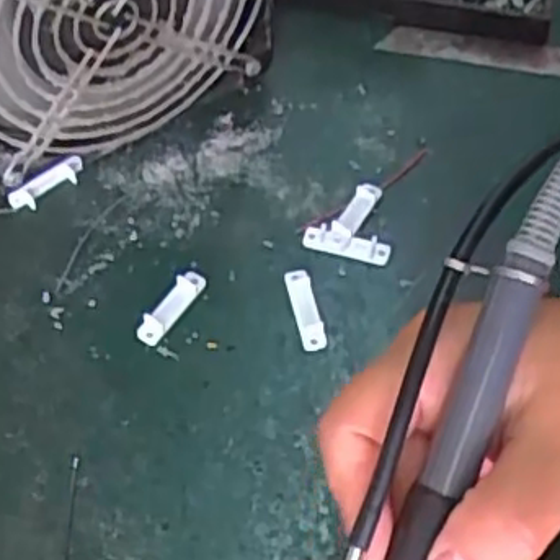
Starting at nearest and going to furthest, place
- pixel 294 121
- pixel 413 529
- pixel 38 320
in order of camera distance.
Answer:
pixel 413 529, pixel 38 320, pixel 294 121

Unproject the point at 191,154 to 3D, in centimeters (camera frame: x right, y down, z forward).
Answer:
(-4.1, -5.8, 43.8)

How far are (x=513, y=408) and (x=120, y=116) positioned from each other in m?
0.241

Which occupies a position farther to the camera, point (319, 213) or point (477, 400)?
point (319, 213)

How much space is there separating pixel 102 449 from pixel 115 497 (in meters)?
0.020

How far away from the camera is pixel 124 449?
362 millimetres

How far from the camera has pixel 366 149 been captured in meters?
0.437

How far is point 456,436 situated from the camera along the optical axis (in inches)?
9.67

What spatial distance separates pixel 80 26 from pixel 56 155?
71 millimetres

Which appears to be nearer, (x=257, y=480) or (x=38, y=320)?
(x=257, y=480)

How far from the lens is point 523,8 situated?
1.580 ft

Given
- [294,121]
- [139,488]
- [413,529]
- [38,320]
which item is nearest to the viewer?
[413,529]

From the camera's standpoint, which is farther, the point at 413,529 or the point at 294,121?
the point at 294,121

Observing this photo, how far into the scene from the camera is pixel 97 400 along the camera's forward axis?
37.2 cm

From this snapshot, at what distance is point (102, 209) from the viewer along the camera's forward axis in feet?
1.386

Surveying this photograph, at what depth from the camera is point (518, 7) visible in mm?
480

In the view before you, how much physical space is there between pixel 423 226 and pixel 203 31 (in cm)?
12.6

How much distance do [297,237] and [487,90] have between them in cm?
12.6

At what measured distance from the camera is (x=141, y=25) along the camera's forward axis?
386 mm

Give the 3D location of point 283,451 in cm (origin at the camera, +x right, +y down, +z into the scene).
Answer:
(0.1, 6.5, 36.0)

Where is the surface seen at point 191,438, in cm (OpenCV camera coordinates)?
(-3.4, 6.1, 36.5)

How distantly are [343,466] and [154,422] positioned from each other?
0.135 metres

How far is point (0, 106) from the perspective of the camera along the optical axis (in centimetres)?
38.0
